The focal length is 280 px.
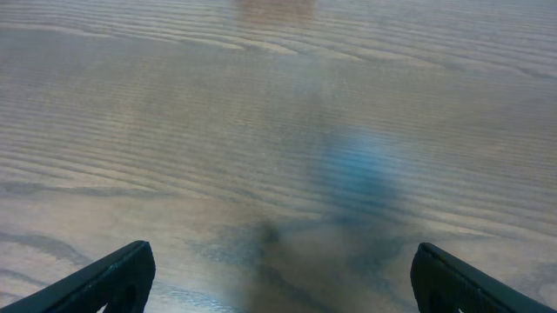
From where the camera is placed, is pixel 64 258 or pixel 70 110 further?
pixel 70 110

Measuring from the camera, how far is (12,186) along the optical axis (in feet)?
0.782

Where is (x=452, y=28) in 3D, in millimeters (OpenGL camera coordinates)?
(205, 154, -333)

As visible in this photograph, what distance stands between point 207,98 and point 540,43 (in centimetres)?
37.6

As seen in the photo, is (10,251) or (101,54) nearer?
(10,251)

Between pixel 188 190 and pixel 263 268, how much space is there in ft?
0.289

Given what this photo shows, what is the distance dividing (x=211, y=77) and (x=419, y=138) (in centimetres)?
21.5

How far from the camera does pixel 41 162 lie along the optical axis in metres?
0.250

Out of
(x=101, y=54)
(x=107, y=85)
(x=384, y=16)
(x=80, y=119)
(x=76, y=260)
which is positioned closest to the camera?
(x=76, y=260)

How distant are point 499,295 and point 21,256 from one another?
0.943 ft

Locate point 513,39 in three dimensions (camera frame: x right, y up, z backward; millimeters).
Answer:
(267, 135, -321)

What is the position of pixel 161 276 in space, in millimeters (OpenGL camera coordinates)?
(-86, -85, -202)

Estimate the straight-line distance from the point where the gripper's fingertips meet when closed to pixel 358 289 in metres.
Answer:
0.128

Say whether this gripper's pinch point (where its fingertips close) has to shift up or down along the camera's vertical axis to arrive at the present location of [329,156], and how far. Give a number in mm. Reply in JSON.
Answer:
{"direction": "up", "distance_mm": 34}

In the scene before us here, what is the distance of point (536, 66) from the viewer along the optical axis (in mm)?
299

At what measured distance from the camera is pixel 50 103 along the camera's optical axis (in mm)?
283

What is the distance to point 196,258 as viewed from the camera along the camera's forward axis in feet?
0.680

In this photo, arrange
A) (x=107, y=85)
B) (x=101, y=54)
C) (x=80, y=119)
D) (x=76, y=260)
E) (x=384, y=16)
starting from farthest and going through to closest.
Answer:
(x=384, y=16) > (x=101, y=54) > (x=107, y=85) > (x=80, y=119) > (x=76, y=260)

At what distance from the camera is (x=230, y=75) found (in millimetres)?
300

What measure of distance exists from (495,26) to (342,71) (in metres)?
0.205

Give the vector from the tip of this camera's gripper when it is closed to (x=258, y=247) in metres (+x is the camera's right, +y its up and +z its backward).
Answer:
(-0.016, -0.034, -0.116)

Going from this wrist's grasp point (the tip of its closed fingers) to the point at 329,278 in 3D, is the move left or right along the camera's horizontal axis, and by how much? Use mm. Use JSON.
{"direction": "right", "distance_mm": 35}

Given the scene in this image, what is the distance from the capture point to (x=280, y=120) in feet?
0.882

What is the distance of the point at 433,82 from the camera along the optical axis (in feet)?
0.952

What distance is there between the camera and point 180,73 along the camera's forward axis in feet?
0.992

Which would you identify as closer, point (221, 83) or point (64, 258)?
point (64, 258)

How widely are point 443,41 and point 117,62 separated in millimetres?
371
